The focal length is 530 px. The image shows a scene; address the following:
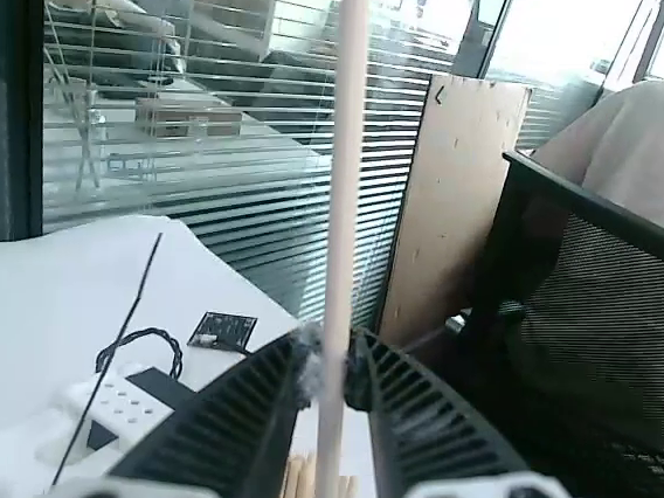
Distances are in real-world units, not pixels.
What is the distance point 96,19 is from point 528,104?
3.356ft

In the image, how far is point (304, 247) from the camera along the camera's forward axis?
1049mm

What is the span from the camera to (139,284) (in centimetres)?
60.9

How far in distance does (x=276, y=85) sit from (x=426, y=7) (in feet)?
1.14

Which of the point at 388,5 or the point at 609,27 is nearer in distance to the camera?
the point at 388,5

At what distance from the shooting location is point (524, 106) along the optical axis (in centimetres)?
127.6

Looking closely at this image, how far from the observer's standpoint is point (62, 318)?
1.740ft

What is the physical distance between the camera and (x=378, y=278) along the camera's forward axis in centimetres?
123.2

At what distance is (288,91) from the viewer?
858 mm

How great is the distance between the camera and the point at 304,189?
98.2cm

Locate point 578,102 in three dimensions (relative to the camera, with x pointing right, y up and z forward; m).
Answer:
(0.770, 0.460, 1.626)

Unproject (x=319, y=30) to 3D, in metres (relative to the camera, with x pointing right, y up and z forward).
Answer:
(-0.019, 0.346, 0.842)

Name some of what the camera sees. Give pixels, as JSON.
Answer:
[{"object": "single held chopstick", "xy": [344, 146]}]

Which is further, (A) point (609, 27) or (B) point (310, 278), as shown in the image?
(A) point (609, 27)

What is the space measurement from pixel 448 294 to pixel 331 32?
0.78 m

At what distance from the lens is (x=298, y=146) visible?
36.42 inches

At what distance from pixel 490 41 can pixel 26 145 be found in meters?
0.94

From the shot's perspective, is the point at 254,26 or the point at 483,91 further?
the point at 483,91
